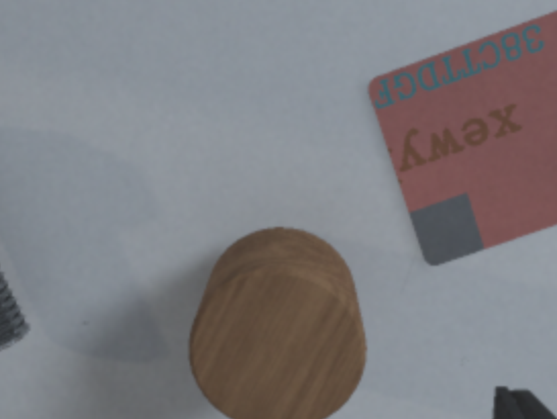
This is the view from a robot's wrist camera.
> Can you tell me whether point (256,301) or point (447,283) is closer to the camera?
Point (256,301).
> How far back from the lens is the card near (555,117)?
Around 189 mm.
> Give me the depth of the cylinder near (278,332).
Around 167 mm.
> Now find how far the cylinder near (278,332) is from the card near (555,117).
Around 92 mm.
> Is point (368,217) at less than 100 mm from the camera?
No.
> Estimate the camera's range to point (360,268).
Around 201 mm.
